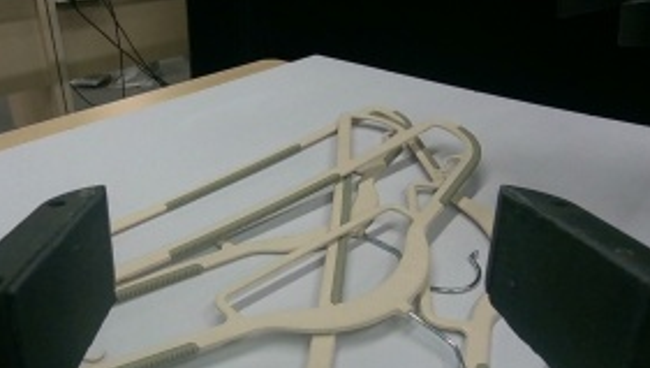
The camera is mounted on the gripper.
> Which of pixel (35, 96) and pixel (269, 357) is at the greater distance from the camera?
It's pixel (35, 96).
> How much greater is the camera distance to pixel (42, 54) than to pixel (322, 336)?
Something like 129 cm.
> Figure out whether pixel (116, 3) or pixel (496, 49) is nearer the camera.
Pixel (496, 49) is nearer the lens.
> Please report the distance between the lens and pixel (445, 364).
26 cm from the camera.
